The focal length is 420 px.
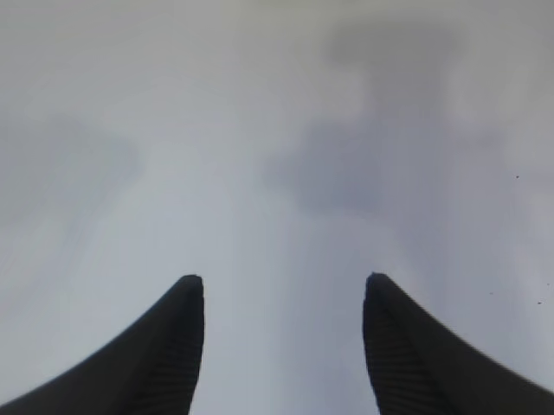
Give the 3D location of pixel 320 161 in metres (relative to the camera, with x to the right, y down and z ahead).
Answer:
(0.032, -0.024, 0.318)

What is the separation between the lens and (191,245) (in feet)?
0.979

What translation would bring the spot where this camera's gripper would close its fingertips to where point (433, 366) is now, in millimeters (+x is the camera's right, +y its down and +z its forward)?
(25, -1, -45)

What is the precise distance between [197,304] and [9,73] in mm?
267

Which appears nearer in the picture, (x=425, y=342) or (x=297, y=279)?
(x=425, y=342)

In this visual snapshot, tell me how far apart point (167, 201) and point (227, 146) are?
58 mm

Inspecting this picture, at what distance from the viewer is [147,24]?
30.9 centimetres

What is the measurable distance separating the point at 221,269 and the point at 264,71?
0.149 metres

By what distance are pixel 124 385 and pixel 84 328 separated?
245 millimetres

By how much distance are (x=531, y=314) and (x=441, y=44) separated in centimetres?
22.2

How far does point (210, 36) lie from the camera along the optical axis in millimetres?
315

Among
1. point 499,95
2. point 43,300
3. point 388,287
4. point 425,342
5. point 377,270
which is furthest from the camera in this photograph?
point 499,95

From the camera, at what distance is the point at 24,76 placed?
0.962ft

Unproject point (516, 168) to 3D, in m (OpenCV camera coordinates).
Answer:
(0.189, -0.020, 0.341)

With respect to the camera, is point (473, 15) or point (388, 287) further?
point (473, 15)

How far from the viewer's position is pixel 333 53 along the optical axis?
0.328m

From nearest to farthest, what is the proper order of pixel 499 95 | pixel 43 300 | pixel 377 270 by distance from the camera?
pixel 43 300 → pixel 377 270 → pixel 499 95

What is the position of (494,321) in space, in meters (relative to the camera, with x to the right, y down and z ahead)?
(0.164, 0.097, 0.326)

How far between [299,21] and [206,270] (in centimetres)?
19.9

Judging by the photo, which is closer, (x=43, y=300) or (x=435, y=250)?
(x=43, y=300)

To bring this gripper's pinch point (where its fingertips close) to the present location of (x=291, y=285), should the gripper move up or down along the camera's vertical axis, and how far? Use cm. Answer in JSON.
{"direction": "down", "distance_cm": 3.5}

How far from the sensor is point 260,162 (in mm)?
311

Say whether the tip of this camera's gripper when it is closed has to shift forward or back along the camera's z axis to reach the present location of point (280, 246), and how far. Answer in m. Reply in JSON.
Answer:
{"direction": "forward", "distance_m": 0.187}

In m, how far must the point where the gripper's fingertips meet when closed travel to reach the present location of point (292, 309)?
0.191

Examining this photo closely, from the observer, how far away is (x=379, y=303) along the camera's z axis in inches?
4.03

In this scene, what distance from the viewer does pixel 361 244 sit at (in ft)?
1.038

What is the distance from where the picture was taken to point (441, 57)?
341 mm
